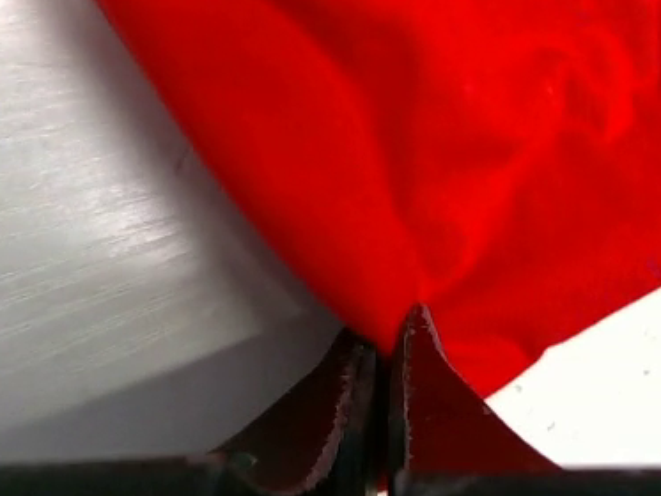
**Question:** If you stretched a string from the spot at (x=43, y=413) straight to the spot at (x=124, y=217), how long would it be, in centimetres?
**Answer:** 3 centimetres

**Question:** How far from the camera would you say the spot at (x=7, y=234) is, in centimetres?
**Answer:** 11 centimetres

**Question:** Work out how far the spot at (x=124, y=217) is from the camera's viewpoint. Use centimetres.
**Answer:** 12 centimetres

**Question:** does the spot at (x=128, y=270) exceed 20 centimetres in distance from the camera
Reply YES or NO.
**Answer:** NO

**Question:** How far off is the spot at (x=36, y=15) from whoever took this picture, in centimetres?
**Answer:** 10 centimetres

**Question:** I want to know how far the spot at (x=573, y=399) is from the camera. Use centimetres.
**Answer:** 21 centimetres

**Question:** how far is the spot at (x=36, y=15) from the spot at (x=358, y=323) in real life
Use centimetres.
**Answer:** 7 centimetres

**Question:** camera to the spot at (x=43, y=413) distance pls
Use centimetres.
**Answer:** 12 centimetres

